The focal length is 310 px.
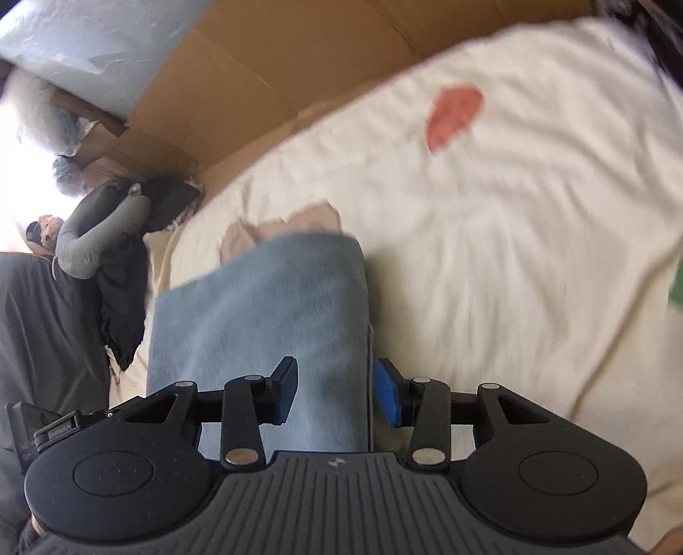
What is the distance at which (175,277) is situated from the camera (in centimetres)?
48.1

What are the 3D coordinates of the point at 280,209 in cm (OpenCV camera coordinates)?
(-6.5, -9.0, 34.5)

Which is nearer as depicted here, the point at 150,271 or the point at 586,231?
the point at 586,231

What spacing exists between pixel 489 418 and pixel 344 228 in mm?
224

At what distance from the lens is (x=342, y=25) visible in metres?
0.27

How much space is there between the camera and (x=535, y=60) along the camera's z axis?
176mm

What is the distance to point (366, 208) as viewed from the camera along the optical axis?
26.4cm

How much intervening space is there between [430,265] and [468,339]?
5.8 cm

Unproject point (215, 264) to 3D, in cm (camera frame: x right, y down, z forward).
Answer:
(-16.6, -3.5, 40.6)

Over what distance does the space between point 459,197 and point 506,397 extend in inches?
6.60

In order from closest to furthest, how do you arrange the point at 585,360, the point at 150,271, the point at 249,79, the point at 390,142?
the point at 585,360
the point at 390,142
the point at 249,79
the point at 150,271

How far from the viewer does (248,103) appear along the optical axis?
0.43m

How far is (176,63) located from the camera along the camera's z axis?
1.125 feet

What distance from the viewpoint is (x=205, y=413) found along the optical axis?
8.2 cm

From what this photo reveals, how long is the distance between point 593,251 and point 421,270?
11.7cm

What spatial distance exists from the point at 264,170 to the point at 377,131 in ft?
0.59

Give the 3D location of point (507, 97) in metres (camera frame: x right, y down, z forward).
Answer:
(0.137, -0.157, 0.197)

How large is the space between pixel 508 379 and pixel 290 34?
41.4 cm

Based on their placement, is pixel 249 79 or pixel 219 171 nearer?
pixel 249 79

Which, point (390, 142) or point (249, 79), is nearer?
point (390, 142)

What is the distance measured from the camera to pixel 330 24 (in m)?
0.27

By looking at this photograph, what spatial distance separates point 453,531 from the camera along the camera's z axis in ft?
0.13

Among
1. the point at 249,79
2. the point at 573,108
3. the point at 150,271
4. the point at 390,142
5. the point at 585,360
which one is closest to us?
the point at 585,360
